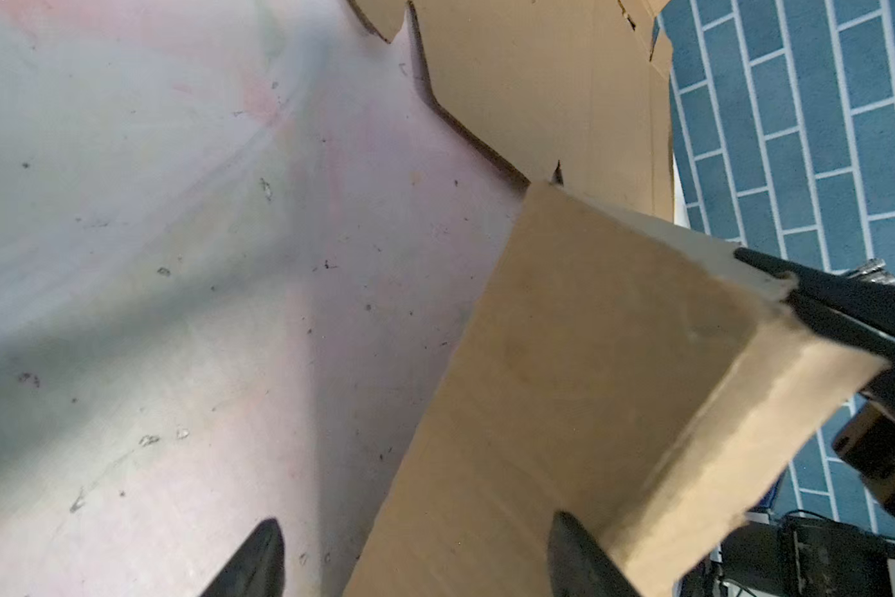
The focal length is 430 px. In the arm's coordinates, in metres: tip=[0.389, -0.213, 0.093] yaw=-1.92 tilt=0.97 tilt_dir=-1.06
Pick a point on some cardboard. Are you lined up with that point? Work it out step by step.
Cardboard: pixel (637, 388)
Where the gripper would land if lowered vertically: (248, 481)
Error right in the picture ≈ 0.024 m
Error up in the picture ≈ 0.028 m
Picture right, in the arm's axes = (cos(yaw), sin(yaw)) = (cos(-1.92), sin(-1.92)) = (-0.342, -0.940)
Picture up, in the arm's axes = (-sin(yaw), cos(yaw)) = (0.940, -0.342)
Move = error right * picture right + error up * picture up = 0.024 * (-0.342, -0.940) + 0.028 * (0.940, -0.342) = (0.018, -0.032) m
New position = tip + move = (0.389, -0.213) + (0.018, -0.032) = (0.407, -0.245) m
Length of the move = sqrt(0.018^2 + (-0.032)^2) = 0.037 m
Lined up (within 0.02 m)? 0.037 >= 0.02, so no
